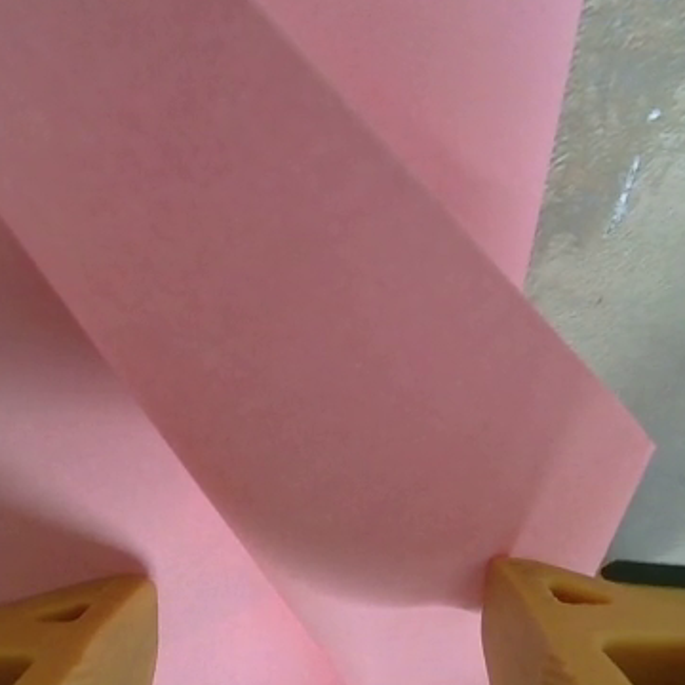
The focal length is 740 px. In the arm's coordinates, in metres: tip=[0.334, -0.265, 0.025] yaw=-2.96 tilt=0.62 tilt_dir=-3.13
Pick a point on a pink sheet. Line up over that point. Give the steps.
Pink sheet: pixel (383, 423)
Where the gripper would land: (308, 595)
Error right in the picture ~ 0.008 m
Error up in the picture ~ 0.026 m
Picture right, in the arm's axes = (cos(yaw), sin(yaw)) = (cos(-2.96), sin(-2.96)) = (-0.984, -0.181)
Picture up, in the arm's axes = (-sin(yaw), cos(yaw)) = (0.181, -0.984)
Move = error right * picture right + error up * picture up = 0.008 * (-0.984, -0.181) + 0.026 * (0.181, -0.984) = (-0.003, -0.027) m
Goal = tip + move = (0.334, -0.265) + (-0.003, -0.027) = (0.331, -0.292) m
Distance to move = sqrt((-0.003)**2 + (-0.027)**2) = 0.027 m
Lined up to begin with (within 0.02 m)? 0.027 >= 0.02, so no
